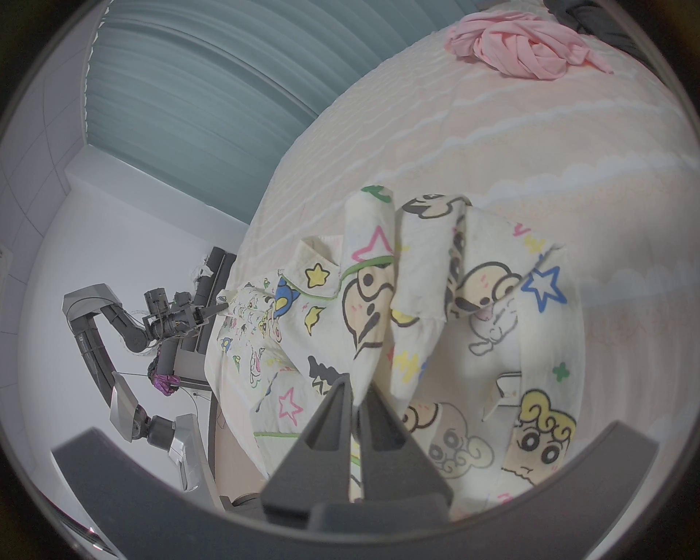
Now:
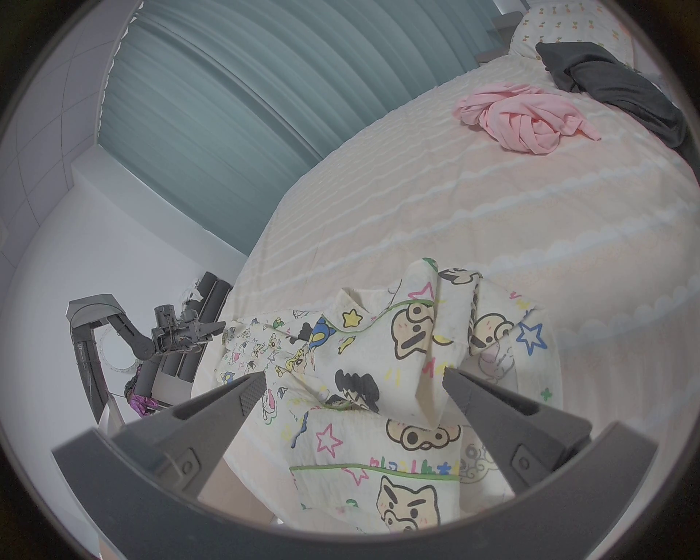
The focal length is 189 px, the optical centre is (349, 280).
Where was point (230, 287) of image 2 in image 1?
[235, 257]
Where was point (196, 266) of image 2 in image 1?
[203, 243]
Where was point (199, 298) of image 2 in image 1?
[210, 273]
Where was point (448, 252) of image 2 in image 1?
[435, 184]
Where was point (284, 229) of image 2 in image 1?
[279, 192]
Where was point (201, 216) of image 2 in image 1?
[201, 193]
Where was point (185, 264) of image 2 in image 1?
[192, 242]
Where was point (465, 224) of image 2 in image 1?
[457, 152]
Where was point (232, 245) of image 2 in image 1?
[235, 217]
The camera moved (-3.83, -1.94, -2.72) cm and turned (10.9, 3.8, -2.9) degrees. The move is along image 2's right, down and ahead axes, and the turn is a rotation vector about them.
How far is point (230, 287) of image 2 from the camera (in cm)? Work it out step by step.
Same point in image 1: (235, 257)
Lens distortion: too large to triangulate
Depth: about 197.5 cm
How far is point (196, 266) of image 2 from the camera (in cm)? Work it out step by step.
Same point in image 1: (203, 243)
Lens distortion: too large to triangulate
Depth: about 178.0 cm
